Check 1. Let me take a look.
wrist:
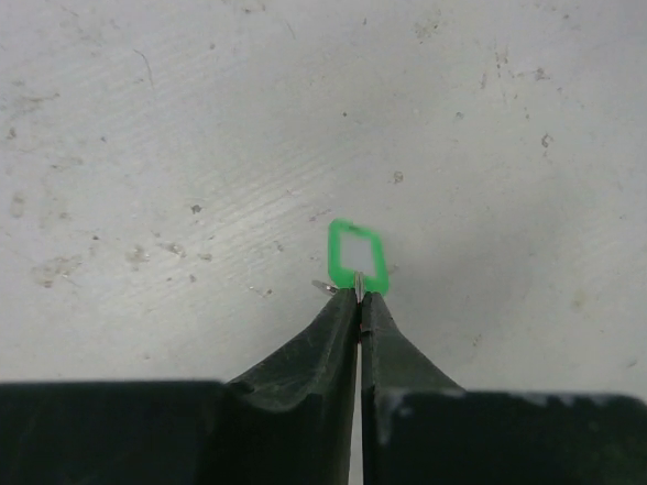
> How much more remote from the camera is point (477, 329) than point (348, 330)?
That's about 0.107 m.
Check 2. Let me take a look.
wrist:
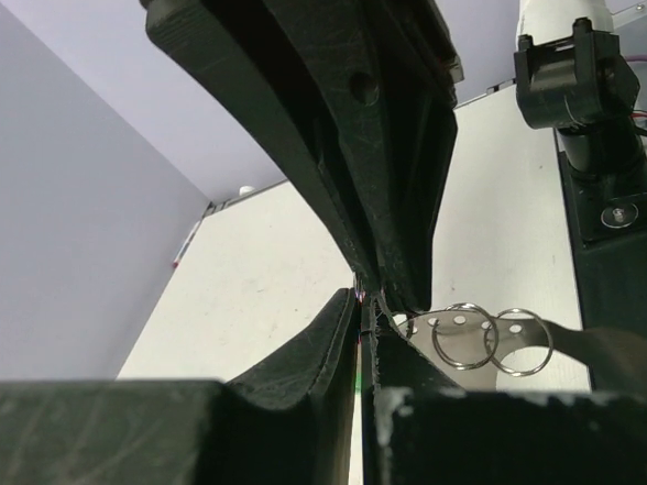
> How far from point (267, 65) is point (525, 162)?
About 0.461 m.
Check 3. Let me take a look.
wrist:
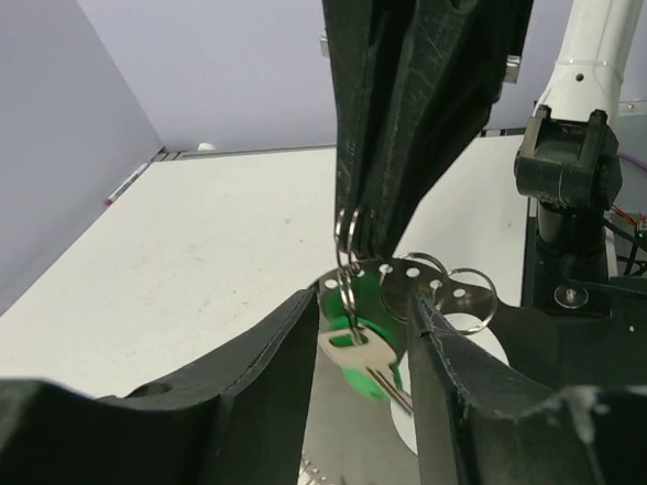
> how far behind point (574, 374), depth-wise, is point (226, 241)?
Something like 0.312 m.
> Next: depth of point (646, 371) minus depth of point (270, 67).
Close to -0.459 m.
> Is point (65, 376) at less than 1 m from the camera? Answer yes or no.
Yes
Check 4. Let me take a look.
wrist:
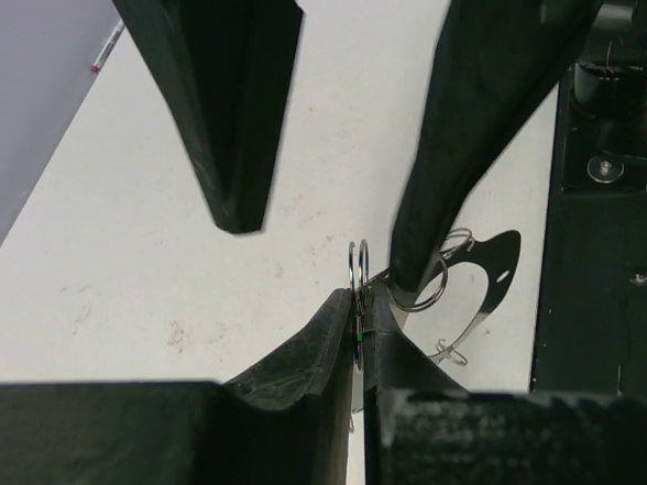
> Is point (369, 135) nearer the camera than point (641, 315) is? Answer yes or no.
No
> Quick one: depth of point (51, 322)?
Roughly 0.596 m from the viewpoint.
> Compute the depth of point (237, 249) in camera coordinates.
The camera is 0.532 m from point (237, 249).
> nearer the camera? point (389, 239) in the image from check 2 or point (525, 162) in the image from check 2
Point (389, 239) in the image from check 2.
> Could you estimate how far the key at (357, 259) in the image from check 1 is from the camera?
The camera is 0.217 m from the key at (357, 259) in the image from check 1.
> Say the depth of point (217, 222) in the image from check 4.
Its depth is about 0.126 m.
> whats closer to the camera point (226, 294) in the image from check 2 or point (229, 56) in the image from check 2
Pretty sure it's point (229, 56) in the image from check 2.
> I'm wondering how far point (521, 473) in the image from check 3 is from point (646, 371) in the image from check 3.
0.409 m or so.
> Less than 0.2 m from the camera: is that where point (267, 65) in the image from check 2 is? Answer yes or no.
Yes
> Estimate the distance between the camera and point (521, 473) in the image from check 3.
Depth: 0.038 m.
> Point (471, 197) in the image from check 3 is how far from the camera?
Roughly 0.591 m from the viewpoint.
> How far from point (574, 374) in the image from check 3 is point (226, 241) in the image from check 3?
Roughly 0.477 m in a straight line.
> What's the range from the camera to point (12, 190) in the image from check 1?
Point (12, 190) in the image from check 1 sits about 0.224 m away.
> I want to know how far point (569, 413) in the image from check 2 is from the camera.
It's about 0.030 m away.
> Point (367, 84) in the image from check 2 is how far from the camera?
About 0.135 m from the camera.
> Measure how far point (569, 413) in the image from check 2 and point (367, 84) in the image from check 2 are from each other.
The distance is about 0.119 m.
